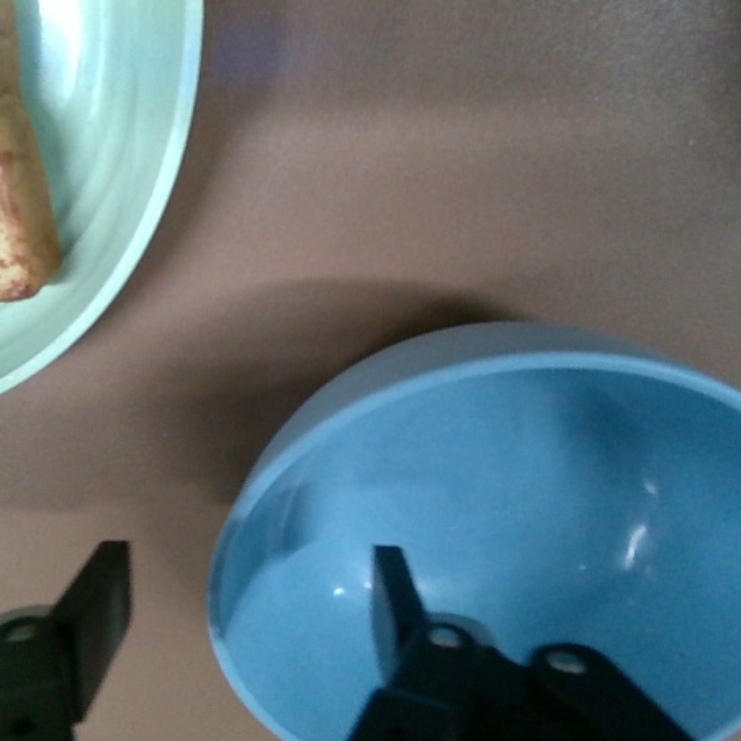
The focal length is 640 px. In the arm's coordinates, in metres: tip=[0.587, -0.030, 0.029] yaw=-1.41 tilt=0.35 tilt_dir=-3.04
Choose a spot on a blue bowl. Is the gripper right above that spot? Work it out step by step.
Blue bowl: at (573, 488)
Where the gripper would land: (250, 595)
Error right in the image ≈ 0.090 m
Error up in the image ≈ 0.014 m
Image right, in the arm's axes = (cos(yaw), sin(yaw)) = (cos(-1.41), sin(-1.41)) = (0.160, -0.987)
Image up, in the arm's axes = (-sin(yaw), cos(yaw)) = (0.987, 0.160)
Move = error right · image right + error up · image up = 0.090 · (0.160, -0.987) + 0.014 · (0.987, 0.160) = (0.028, -0.087) m
Target = tip + move = (0.587, -0.030) + (0.028, -0.087) = (0.615, -0.117) m
Distance to move = √(0.028² + (-0.087)²) = 0.091 m
Lined up (within 0.02 m)? 0.091 ≥ 0.02, so no
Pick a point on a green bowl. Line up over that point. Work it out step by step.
Green bowl: at (108, 25)
Where the gripper would land: (250, 595)
Error right in the image ≈ -0.025 m
Error up in the image ≈ 0.134 m
Image right, in the arm's axes = (cos(yaw), sin(yaw)) = (cos(-1.41), sin(-1.41)) = (0.160, -0.987)
Image up, in the arm's axes = (-sin(yaw), cos(yaw)) = (0.987, 0.160)
Move = error right · image right + error up · image up = -0.025 · (0.160, -0.987) + 0.134 · (0.987, 0.160) = (0.128, 0.046) m
Target = tip + move = (0.587, -0.030) + (0.128, 0.046) = (0.715, 0.016) m
Distance to move = √(0.128² + 0.046²) = 0.136 m
Lined up before moving (within 0.02 m)? 0.136 ≥ 0.02, so no
